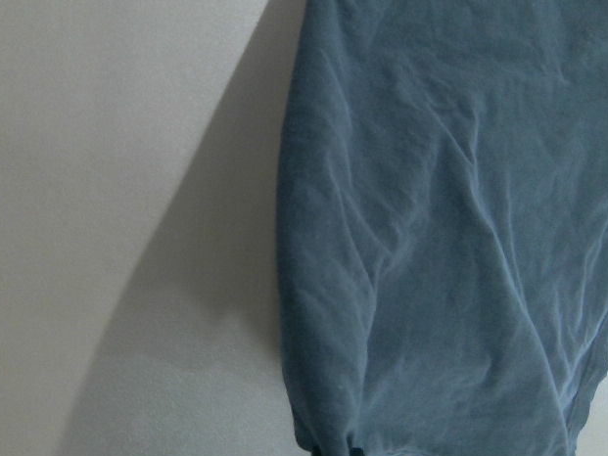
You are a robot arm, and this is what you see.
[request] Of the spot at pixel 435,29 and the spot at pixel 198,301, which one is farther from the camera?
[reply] the spot at pixel 435,29
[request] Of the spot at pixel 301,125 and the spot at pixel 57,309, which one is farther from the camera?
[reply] the spot at pixel 301,125
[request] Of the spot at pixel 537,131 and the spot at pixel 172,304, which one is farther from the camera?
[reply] the spot at pixel 537,131
